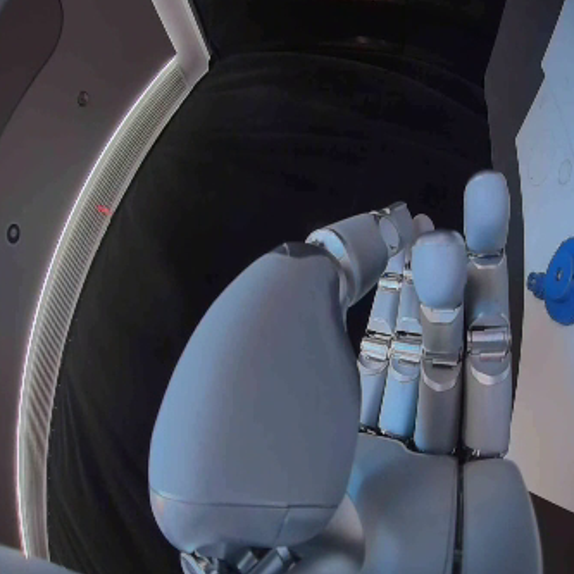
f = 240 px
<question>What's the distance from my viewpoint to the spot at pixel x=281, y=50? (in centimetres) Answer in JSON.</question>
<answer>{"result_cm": 105.8}</answer>
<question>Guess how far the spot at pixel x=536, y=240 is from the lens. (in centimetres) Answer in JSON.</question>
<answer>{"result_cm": 15.5}</answer>
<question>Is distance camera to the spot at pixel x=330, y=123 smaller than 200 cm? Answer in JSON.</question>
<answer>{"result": true}</answer>
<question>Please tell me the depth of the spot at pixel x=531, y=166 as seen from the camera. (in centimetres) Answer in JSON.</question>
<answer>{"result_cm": 17.1}</answer>
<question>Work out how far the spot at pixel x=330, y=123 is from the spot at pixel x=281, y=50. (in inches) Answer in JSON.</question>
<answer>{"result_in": 26.4}</answer>
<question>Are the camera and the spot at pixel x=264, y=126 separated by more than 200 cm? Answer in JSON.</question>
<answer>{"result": false}</answer>
